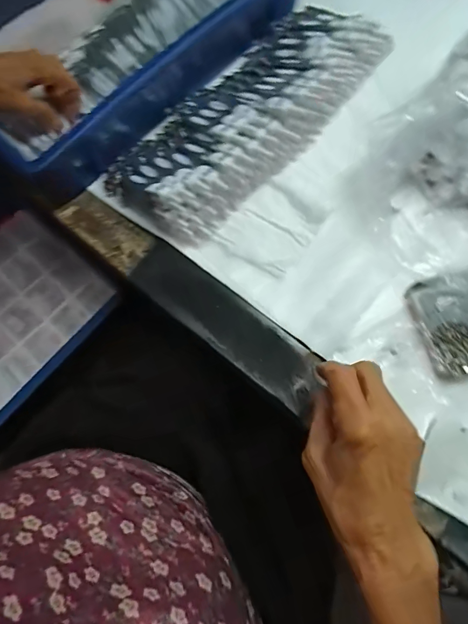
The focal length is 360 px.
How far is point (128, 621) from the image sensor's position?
227 millimetres

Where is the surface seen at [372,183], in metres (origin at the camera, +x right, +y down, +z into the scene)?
(0.145, -0.136, 0.367)

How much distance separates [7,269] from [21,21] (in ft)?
1.156

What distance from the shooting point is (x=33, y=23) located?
19.03 inches

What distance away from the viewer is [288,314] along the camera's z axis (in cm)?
34.1

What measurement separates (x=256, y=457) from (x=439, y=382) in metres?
0.189

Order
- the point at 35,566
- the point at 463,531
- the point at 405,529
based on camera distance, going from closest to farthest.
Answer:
the point at 405,529
the point at 35,566
the point at 463,531

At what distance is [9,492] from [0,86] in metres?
0.353

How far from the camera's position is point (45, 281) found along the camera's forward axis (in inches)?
22.39

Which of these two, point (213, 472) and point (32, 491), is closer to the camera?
point (32, 491)

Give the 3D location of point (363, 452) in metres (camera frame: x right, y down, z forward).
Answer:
(0.072, 0.077, 0.200)

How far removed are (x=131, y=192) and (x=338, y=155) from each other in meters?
0.225

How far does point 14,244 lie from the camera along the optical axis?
58.6 centimetres

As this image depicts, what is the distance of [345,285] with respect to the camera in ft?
1.139

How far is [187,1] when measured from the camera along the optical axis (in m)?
0.432

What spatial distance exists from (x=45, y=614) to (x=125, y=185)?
34.3 cm

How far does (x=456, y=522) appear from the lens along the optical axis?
298 millimetres

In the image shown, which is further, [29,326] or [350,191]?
[29,326]

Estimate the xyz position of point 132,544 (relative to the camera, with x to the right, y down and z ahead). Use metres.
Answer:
(-0.076, 0.174, 0.275)

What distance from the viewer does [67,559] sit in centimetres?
25.2

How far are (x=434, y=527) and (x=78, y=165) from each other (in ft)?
1.610

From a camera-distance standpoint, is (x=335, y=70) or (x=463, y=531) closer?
(x=463, y=531)

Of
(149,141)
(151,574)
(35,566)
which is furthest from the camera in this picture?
(149,141)
